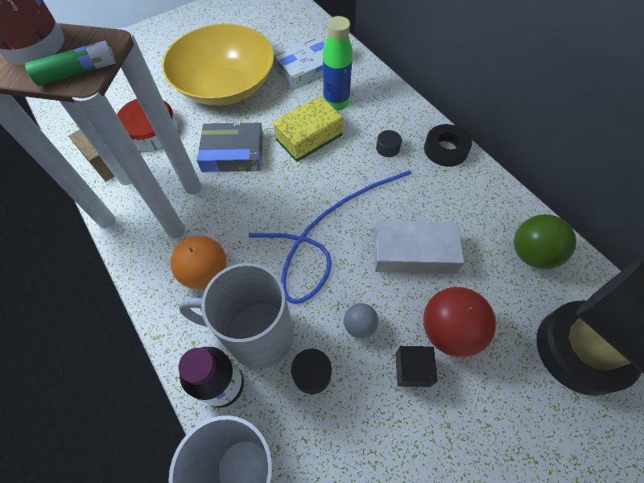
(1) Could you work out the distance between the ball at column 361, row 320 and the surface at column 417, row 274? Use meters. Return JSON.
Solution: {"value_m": 0.113}
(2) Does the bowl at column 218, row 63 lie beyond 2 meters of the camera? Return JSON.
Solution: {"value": false}
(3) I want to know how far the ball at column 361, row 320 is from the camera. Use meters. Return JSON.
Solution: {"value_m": 0.447}
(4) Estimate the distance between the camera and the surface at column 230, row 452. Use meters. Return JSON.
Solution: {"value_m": 0.418}
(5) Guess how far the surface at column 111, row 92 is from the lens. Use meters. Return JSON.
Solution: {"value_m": 0.675}
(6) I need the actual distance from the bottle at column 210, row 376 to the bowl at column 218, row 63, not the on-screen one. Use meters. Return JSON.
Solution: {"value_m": 0.542}
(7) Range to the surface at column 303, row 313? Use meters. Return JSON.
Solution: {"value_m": 0.492}
